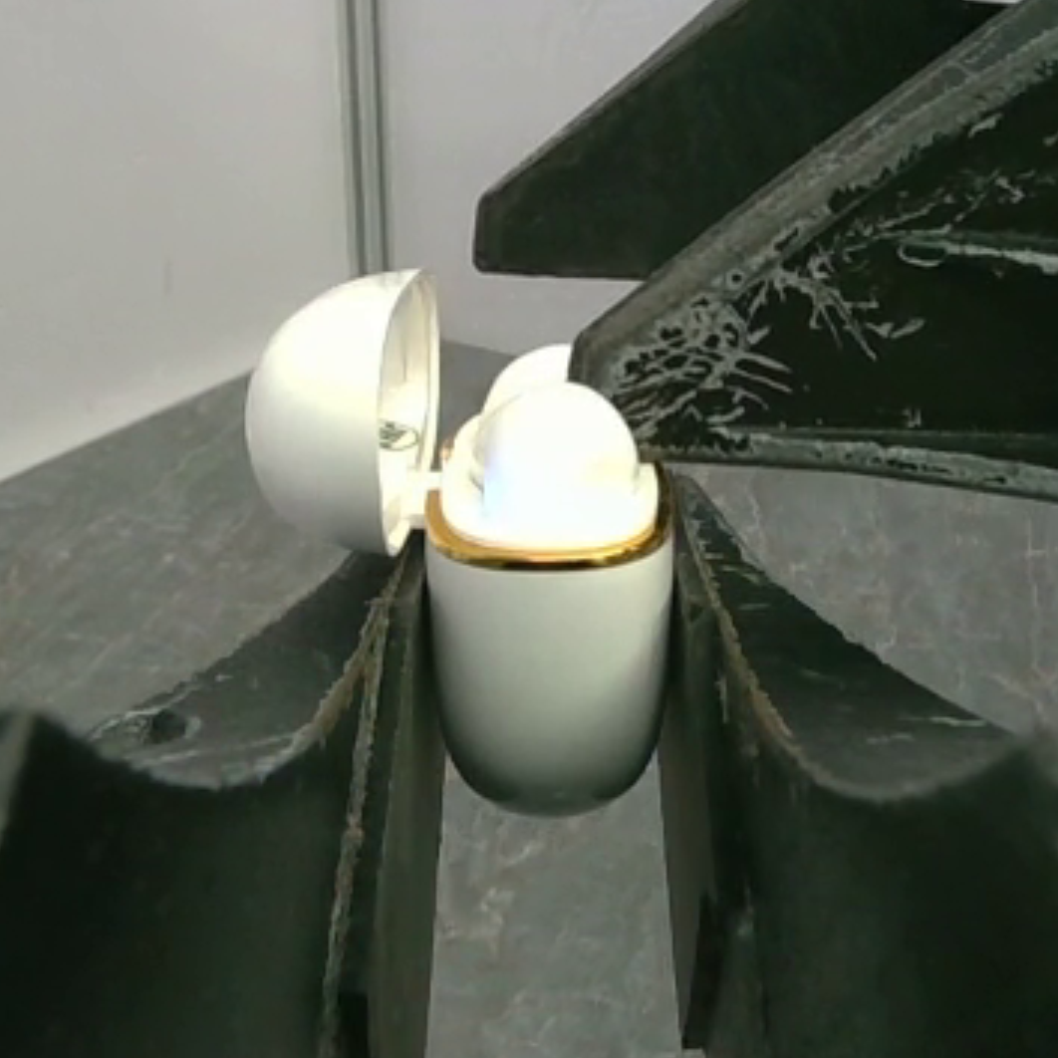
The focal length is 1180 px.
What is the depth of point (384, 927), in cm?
8.2
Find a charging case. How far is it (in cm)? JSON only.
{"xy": [545, 521], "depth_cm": 10.0}
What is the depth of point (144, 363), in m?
0.86
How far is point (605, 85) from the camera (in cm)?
89.1
